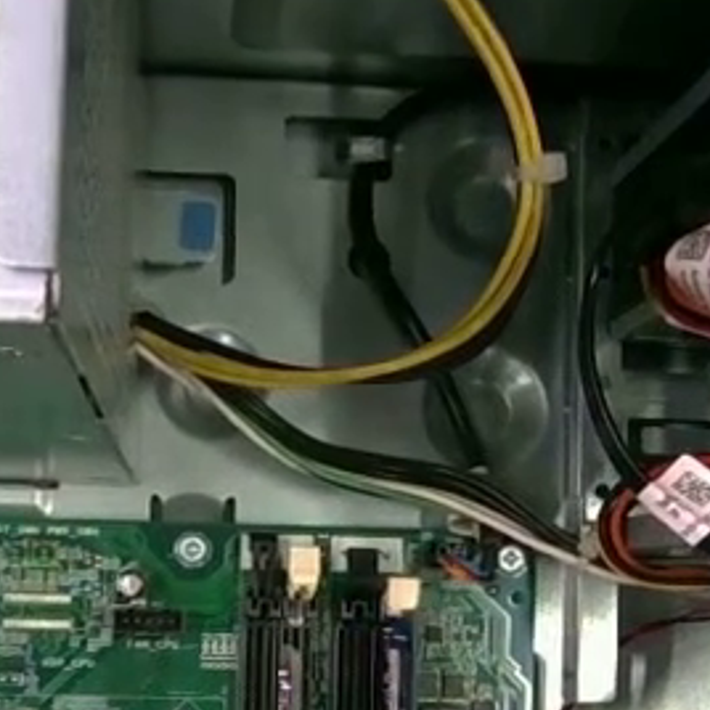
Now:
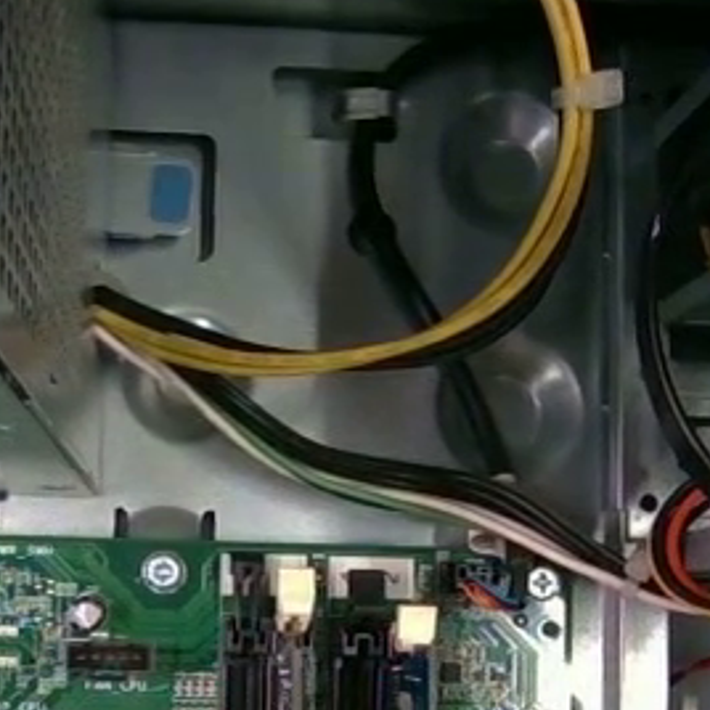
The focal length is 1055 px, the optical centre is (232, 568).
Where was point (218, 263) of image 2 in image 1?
[238, 286]
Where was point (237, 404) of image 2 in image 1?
[255, 410]
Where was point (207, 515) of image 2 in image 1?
[229, 501]
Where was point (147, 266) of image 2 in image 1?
[177, 288]
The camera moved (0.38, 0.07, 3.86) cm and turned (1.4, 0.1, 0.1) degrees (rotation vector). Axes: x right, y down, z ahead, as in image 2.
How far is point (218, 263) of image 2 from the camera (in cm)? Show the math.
Same point in image 1: (238, 286)
Lens distortion: small
Without the rotation = (238, 286) rotated by (-1.4, -0.1, -0.1) degrees = (236, 313)
Shift in y = 313 − 263 = 50 px
Pixels from centre = 313 − 568 = -255 px
Depth = (focal length × move down − pixels from centre × move ahead) ÷ shift = (1055 × 0.07 − (-255) × 3.86) ÷ 50 = (73.85 − (-984.3)) ÷ 50 = 1058.15 ÷ 50 = 21.2 cm
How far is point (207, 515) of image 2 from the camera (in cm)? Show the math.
Same point in image 1: (229, 501)
Lens distortion: small
Without the rotation = (229, 501) rotated by (-1.4, -0.1, -0.1) degrees = (227, 527)
Shift in x = 227 − 207 = 20 px
Pixels from centre = 227 − 232 = -5 px
Depth = (focal length × move right − pixels from centre × move ahead) ÷ shift = (1055 × 0.38 − (-5) × 3.86) ÷ 20 = (400.9 − (-19.3)) ÷ 20 = 420.2 ÷ 20 = 21.0 cm
